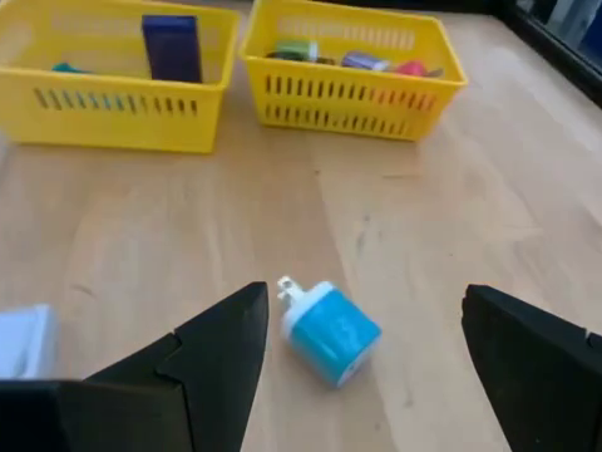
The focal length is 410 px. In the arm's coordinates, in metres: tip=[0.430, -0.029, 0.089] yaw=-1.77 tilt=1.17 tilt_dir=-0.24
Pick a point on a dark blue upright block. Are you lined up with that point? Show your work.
Dark blue upright block: pixel (169, 47)
Where the gripper would land if lowered vertically: (330, 420)
Error right in the picture ≈ -0.111 m
Error up in the picture ≈ 0.200 m
Picture right, in the arm's axes = (cos(yaw), sin(yaw)) = (cos(-1.77), sin(-1.77)) = (-0.198, -0.980)
Picture up, in the arm's axes = (-sin(yaw), cos(yaw)) = (0.980, -0.198)
Move = error right × picture right + error up × picture up = -0.111 × (-0.198, -0.980) + 0.200 × (0.980, -0.198) = (0.218, 0.069) m
Target = tip + move = (0.430, -0.029) + (0.218, 0.069) = (0.648, 0.040) m
Distance to move = √(0.218² + 0.069²) = 0.229 m
Lined up (within 0.02 m)? 0.229 ≥ 0.02, so no
